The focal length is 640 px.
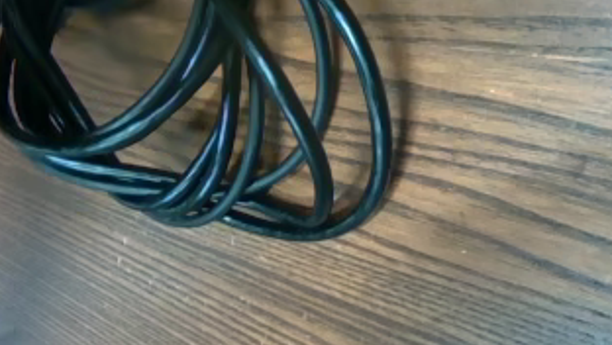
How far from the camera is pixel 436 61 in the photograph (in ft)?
0.476

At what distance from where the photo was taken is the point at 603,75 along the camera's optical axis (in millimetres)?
119

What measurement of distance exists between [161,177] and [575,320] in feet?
0.411

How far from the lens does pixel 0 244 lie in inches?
13.26

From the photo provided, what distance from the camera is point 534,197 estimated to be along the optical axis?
134 mm

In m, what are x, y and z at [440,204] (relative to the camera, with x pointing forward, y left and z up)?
(0.151, -0.033, -0.008)

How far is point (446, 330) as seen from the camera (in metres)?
0.157

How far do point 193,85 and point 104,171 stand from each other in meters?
0.047

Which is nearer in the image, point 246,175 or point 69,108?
point 246,175

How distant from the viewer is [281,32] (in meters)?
0.177

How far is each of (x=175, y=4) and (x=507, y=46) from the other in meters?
0.114

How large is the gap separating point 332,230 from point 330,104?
33 millimetres

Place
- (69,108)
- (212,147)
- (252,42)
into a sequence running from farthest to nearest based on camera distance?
(69,108) → (212,147) → (252,42)

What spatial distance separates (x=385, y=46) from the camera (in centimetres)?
15.4

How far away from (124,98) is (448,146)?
0.133 m

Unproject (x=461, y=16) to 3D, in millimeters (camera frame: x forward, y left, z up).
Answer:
(139, -35, 35)

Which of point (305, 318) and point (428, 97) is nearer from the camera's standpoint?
point (428, 97)

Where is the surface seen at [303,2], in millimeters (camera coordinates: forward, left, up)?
(163, 0, 43)

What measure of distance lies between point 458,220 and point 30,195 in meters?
0.221

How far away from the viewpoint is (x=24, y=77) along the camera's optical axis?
215 mm

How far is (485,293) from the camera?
5.80 inches

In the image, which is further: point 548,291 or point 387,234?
point 387,234

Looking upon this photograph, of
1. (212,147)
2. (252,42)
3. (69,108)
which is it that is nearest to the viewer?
(252,42)
